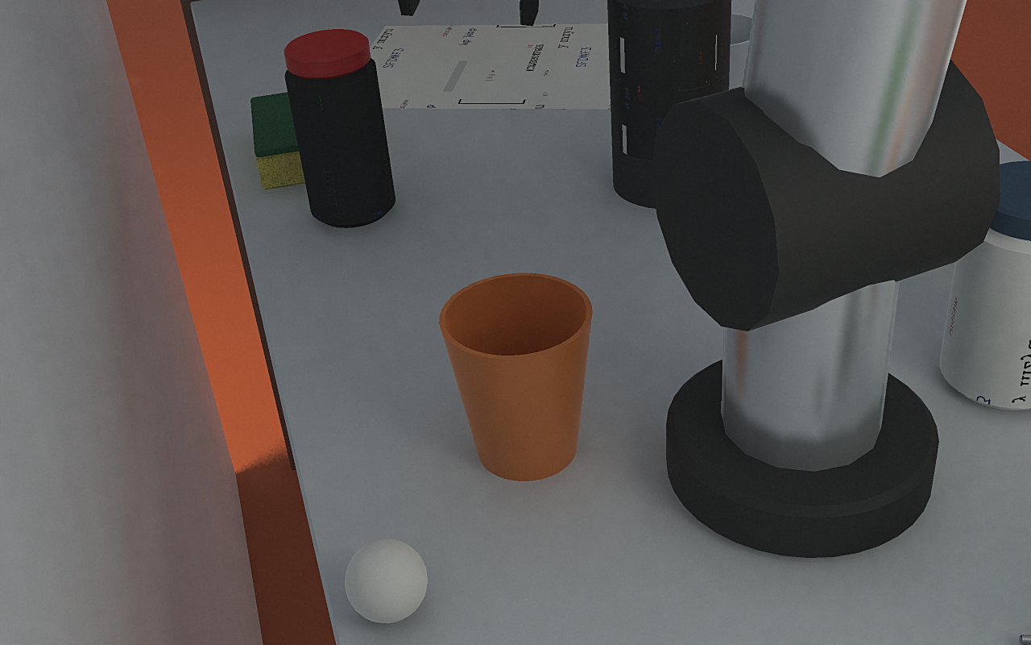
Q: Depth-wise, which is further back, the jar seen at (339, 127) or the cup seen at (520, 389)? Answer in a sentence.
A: Of the jar seen at (339, 127) and the cup seen at (520, 389), the camera is farther from the jar.
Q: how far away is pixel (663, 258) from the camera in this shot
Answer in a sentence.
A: The camera is separated from pixel (663, 258) by 839 millimetres.
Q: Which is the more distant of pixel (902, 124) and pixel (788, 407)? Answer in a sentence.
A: Between pixel (902, 124) and pixel (788, 407), the more distant from the lens is pixel (788, 407).
